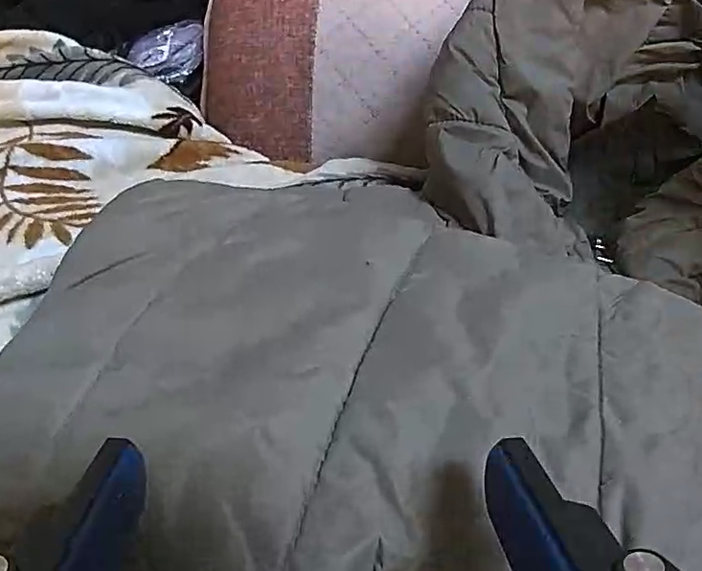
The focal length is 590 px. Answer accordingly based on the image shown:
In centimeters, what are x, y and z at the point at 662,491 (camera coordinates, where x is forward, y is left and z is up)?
(12.3, -7.6, -5.0)

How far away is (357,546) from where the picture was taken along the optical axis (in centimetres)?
12.1

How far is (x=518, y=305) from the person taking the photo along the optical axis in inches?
7.62

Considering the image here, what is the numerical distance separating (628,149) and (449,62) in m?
0.160

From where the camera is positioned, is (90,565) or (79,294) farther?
(79,294)

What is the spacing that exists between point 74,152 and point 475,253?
11.43 inches

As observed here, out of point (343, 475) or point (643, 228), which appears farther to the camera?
point (643, 228)

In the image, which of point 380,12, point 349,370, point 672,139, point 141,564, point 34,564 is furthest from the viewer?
point 380,12

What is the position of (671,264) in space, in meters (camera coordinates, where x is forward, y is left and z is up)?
(0.296, -0.181, 0.012)

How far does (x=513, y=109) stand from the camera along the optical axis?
316 mm

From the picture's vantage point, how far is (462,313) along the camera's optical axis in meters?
0.188

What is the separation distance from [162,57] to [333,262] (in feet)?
1.238

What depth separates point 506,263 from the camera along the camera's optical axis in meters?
0.217

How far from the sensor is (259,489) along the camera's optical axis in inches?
5.09

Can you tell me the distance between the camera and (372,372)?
0.532ft

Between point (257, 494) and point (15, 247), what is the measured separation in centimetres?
24.4

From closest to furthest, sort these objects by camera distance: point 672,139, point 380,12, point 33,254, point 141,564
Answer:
point 141,564
point 33,254
point 672,139
point 380,12

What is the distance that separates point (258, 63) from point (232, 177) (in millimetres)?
118

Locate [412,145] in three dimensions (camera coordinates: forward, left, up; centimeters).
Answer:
(44.0, -4.7, 10.7)

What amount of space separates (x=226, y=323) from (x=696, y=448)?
0.458 feet

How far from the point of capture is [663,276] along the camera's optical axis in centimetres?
29.4

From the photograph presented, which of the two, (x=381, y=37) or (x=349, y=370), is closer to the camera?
(x=349, y=370)

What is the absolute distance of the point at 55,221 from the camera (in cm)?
32.0
